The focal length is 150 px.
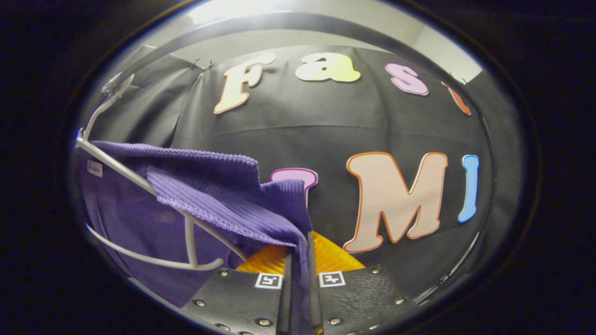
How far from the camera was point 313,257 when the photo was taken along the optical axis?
0.086m

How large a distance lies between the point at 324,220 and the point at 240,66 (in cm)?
82.1

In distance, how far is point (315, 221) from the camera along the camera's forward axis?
357mm

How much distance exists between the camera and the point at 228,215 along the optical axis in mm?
92

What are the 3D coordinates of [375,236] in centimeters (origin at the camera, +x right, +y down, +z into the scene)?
(20.5, 19.7, 32.3)

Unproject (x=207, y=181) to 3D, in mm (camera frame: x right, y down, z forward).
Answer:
(-77, 9, 108)

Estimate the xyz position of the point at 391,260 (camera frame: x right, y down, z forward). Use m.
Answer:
(0.283, 0.309, 0.306)

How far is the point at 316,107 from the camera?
396mm

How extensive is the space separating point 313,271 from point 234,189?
0.313ft

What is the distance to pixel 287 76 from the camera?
0.451m

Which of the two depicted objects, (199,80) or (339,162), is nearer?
(339,162)

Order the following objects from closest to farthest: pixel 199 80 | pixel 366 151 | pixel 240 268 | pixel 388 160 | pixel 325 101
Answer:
pixel 240 268
pixel 388 160
pixel 366 151
pixel 325 101
pixel 199 80

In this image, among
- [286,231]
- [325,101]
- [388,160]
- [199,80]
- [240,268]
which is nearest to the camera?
[240,268]

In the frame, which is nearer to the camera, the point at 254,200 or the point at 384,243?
the point at 254,200

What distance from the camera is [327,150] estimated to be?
1.199ft

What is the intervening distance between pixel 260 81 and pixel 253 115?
0.193 metres

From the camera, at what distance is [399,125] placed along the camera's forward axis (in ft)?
1.148

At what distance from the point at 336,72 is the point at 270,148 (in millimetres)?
409

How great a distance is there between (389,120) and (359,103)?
10.6cm

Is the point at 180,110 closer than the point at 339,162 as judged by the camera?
No

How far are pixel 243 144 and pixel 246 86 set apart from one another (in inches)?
11.62

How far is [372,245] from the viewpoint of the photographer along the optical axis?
0.323 meters

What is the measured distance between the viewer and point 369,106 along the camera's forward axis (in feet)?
1.221
